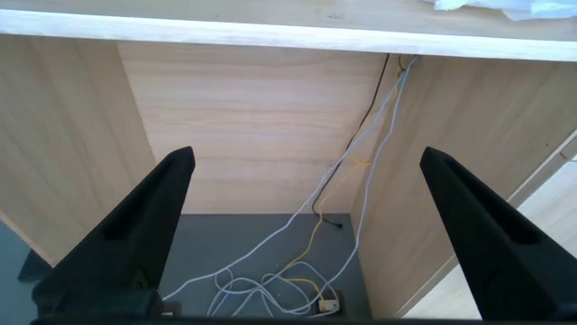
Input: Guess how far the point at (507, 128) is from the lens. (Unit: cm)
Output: about 46.4 cm
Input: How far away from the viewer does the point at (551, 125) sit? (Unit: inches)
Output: about 15.6 in
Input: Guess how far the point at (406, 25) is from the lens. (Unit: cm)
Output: about 27.5 cm
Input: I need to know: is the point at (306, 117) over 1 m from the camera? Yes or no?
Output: no
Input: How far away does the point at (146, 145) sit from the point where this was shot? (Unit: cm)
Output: about 86.7 cm
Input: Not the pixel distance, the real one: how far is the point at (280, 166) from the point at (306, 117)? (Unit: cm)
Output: about 21.4 cm
